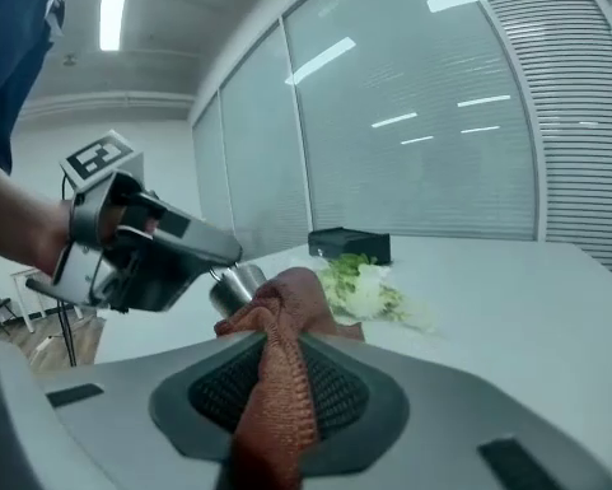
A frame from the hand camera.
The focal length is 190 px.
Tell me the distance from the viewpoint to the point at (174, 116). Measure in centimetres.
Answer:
about 232.2 cm
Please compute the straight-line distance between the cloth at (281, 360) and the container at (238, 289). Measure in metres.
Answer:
about 0.069 m
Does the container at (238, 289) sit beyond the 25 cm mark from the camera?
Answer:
no
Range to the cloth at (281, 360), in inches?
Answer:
about 3.8 in
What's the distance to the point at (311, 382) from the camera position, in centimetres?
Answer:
about 8.9 cm
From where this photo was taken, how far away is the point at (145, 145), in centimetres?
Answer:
about 209.9 cm
